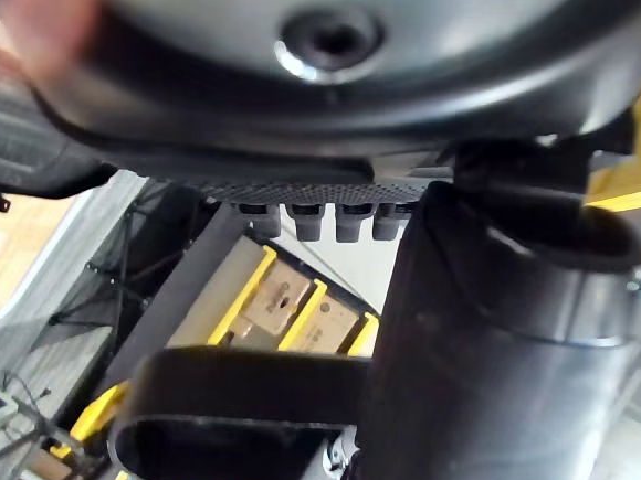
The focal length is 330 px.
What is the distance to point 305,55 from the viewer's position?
0.140 ft

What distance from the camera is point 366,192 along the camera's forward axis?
0.289ft

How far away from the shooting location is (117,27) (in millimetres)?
42

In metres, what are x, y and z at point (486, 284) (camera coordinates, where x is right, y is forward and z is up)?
(0.025, 0.048, -0.007)

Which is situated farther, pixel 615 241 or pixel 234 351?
pixel 234 351

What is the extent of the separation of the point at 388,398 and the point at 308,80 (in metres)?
0.057

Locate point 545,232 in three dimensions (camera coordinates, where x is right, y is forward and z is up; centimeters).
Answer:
(3.2, 4.7, 0.1)

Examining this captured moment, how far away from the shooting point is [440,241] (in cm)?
5.4

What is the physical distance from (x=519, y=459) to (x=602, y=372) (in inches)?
0.73

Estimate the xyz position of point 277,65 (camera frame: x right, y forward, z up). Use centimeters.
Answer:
(-0.5, 4.4, 2.2)

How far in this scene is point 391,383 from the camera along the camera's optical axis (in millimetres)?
62

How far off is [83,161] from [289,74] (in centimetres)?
51.9

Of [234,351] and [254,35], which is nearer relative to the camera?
[254,35]

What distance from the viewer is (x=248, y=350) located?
0.180 m

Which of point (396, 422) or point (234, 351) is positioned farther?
point (234, 351)

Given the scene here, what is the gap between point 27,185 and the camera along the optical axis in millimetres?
393

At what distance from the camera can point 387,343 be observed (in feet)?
0.211

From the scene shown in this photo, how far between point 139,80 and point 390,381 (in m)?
0.064

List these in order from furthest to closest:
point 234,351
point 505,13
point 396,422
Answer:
point 234,351, point 396,422, point 505,13

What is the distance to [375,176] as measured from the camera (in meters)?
0.065

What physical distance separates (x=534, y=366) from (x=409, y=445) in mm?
27

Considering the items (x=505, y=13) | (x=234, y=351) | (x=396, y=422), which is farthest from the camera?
(x=234, y=351)
